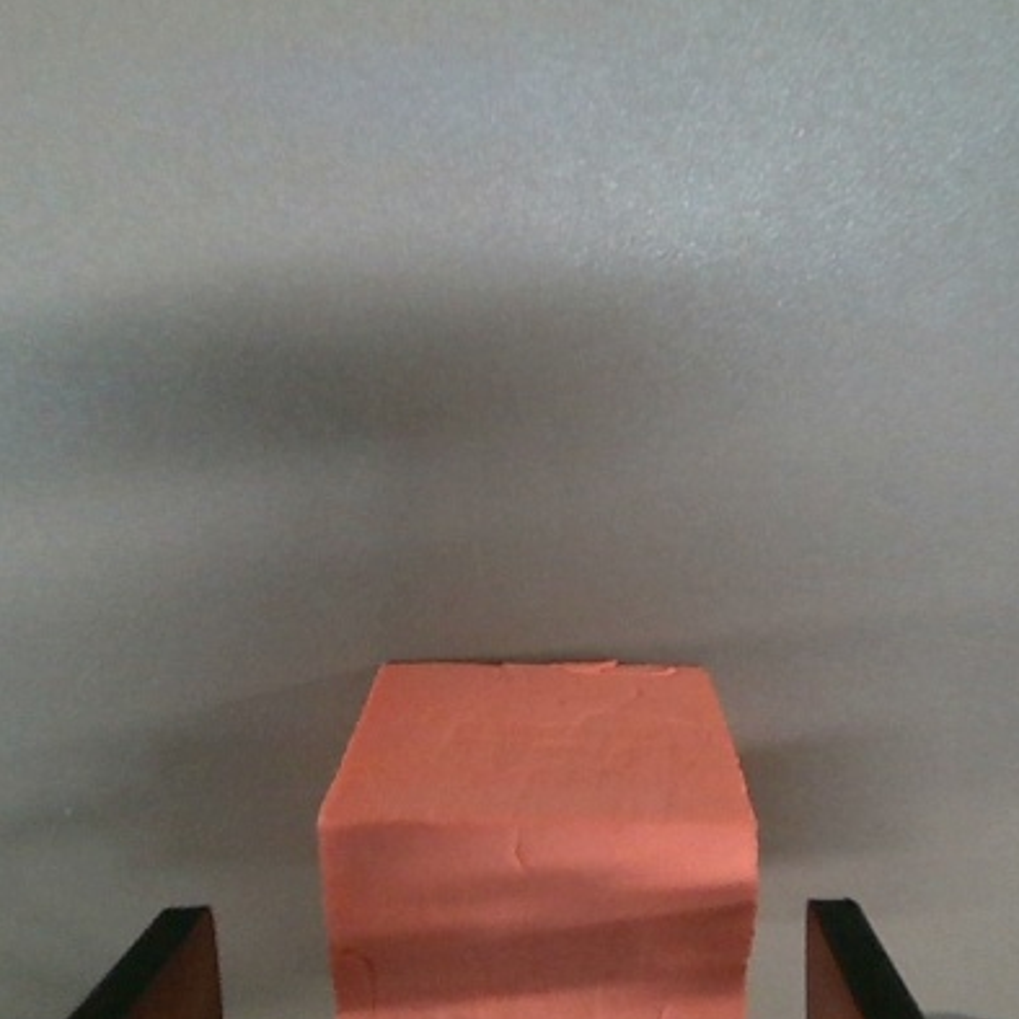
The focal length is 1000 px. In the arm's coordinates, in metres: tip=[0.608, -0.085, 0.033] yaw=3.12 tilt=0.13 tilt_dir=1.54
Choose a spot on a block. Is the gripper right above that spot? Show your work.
Block: at (539, 929)
Going straight down, the gripper lands at: (514, 924)
Error right in the image ≈ 0.005 m
Error up in the image ≈ 0.015 m
Image right, in the arm's axes = (cos(yaw), sin(yaw)) = (cos(3.12), sin(3.12)) = (-1.000, 0.022)
Image up, in the arm's axes = (-sin(yaw), cos(yaw)) = (-0.022, -1.000)
Move = error right * image right + error up * image up = 0.005 * (-1.000, 0.022) + 0.015 * (-0.022, -1.000) = (-0.005, -0.015) m
Target = tip + move = (0.608, -0.085) + (-0.005, -0.015) = (0.603, -0.100) m
Distance to move = sqrt((-0.005)^2 + (-0.015)^2) = 0.016 m
Lined up (within 0.02 m)? 0.016 < 0.02, so yes
